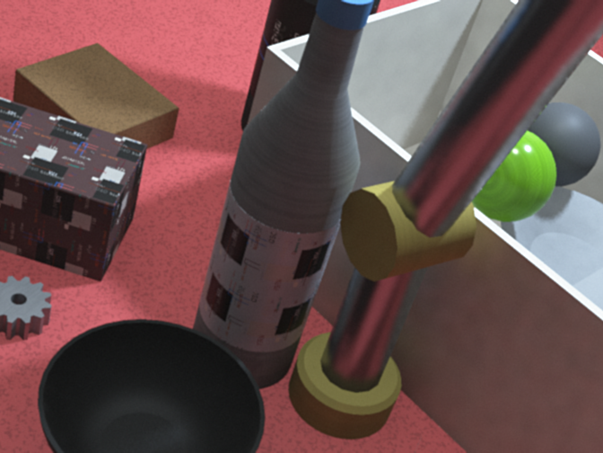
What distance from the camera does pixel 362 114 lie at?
970mm

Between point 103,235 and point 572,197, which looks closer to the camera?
point 103,235

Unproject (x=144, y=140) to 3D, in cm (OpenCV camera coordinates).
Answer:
(-13.3, -7.2, 97.0)

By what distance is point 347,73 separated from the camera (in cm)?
66.8

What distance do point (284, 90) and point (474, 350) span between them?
0.740 feet

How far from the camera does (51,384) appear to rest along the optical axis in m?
0.723

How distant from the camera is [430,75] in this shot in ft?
3.320

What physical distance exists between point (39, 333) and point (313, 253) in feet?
0.686

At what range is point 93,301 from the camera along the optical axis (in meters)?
0.836

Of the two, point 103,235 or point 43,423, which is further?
point 103,235

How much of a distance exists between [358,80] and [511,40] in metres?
0.361

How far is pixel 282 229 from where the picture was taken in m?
0.710

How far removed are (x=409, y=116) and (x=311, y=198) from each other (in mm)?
359

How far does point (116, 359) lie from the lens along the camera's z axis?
2.518ft

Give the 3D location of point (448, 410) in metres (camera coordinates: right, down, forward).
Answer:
(0.104, 0.129, 0.813)

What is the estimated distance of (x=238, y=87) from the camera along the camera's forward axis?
42.62 inches
